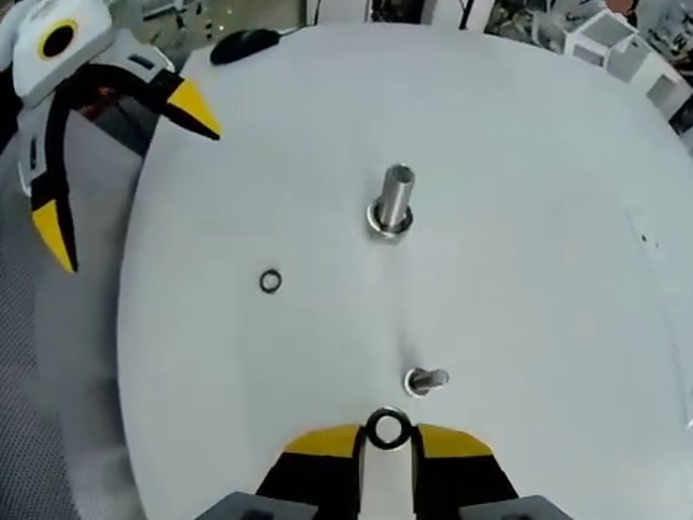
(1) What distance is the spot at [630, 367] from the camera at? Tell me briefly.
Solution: The spot at [630, 367] lies at roughly 19.2 centimetres from the camera.
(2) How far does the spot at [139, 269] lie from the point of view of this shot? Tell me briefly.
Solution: The spot at [139, 269] is at a depth of 23.2 centimetres.
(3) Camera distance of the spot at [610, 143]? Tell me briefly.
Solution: Relative to the camera, the spot at [610, 143] sits at a depth of 32.9 centimetres.
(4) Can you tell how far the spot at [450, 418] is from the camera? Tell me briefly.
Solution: The estimated depth of the spot at [450, 418] from the camera is 18.4 centimetres.
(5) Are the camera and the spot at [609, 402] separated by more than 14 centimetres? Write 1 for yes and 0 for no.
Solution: 1
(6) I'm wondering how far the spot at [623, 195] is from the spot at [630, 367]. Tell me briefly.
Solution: The distance separating the spot at [630, 367] and the spot at [623, 195] is roughly 23.6 centimetres.
